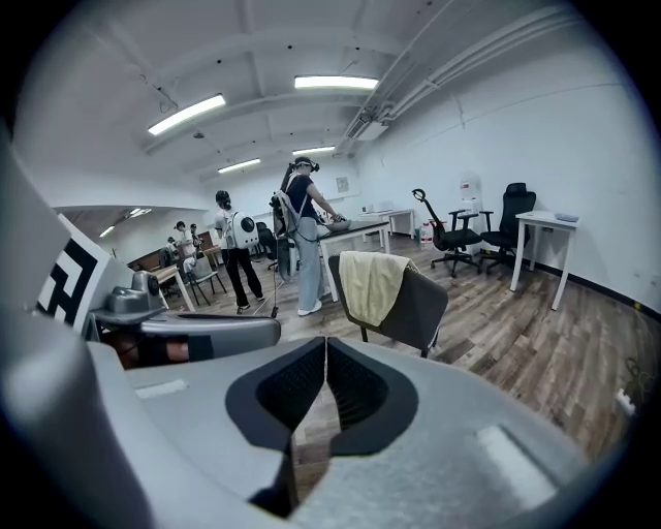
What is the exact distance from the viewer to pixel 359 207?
5.529 meters

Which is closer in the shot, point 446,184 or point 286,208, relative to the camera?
point 286,208

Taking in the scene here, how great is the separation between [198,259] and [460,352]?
3.260m

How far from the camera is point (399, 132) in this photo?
2828 mm

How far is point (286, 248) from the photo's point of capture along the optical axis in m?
1.359

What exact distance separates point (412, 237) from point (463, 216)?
83.29 inches

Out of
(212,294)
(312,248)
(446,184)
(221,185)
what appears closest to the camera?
(312,248)

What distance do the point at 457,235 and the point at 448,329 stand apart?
1207mm

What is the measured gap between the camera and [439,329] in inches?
37.93

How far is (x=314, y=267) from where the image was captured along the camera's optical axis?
1476 mm

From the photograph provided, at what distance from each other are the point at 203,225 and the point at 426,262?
6.240 metres

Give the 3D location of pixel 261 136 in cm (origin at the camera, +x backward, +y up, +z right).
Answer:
(-332.3, 328.9, -175.8)

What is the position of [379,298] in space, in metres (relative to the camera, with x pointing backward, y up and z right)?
(-0.406, -0.102, 0.140)

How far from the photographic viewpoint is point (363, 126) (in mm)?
2930

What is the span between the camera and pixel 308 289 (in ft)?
4.882

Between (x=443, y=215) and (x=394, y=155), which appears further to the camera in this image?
(x=394, y=155)

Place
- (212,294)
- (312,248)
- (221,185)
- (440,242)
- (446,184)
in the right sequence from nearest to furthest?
(312,248) < (440,242) < (446,184) < (212,294) < (221,185)

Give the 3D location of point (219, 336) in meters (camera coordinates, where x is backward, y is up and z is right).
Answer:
(-0.079, -0.047, -0.067)

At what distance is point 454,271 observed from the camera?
5.422 ft

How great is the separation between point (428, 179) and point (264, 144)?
4.340 meters

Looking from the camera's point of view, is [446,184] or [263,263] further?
[263,263]

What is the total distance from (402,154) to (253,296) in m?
4.183

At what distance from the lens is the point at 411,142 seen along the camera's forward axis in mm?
2607
